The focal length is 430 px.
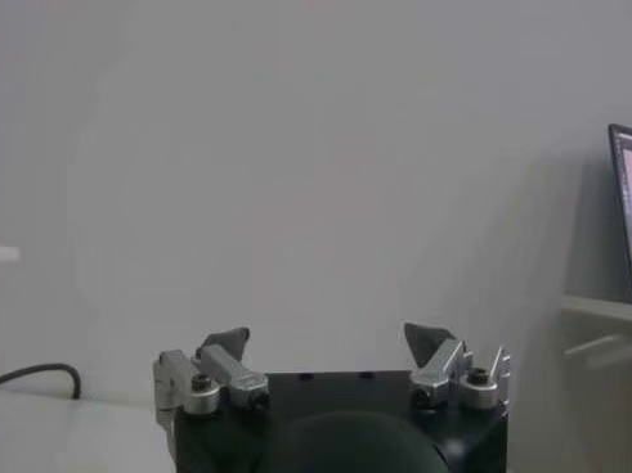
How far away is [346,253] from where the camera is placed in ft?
1.965

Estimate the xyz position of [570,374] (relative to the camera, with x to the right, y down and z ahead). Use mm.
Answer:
(409, 222, 675)

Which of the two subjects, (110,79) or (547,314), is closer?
(110,79)

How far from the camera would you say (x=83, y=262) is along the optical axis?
1.736 ft

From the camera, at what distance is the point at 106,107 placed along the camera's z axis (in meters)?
0.531

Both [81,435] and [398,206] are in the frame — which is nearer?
[81,435]

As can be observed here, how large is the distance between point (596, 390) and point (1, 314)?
816mm

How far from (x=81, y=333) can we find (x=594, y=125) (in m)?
0.824

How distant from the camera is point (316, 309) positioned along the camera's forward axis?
0.589m

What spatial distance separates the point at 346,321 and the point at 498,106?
0.401 meters

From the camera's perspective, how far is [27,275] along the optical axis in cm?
51.7

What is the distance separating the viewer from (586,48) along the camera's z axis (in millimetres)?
687

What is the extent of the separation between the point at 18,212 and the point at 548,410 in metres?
0.806

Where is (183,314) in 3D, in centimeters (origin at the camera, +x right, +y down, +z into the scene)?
(-17.2, 10.1, 55.2)

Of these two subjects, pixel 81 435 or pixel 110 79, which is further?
pixel 110 79

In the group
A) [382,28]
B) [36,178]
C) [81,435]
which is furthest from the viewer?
[382,28]

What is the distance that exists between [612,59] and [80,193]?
0.835m

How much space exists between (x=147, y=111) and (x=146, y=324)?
27.1 centimetres

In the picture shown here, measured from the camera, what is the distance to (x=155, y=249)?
545 millimetres

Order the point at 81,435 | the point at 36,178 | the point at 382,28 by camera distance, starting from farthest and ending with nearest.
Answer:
the point at 382,28 → the point at 36,178 → the point at 81,435

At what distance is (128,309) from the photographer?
0.539 metres

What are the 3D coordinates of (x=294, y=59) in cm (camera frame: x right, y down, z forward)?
(-3.0, -24.0, 58.2)

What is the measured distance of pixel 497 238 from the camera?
65.1 centimetres
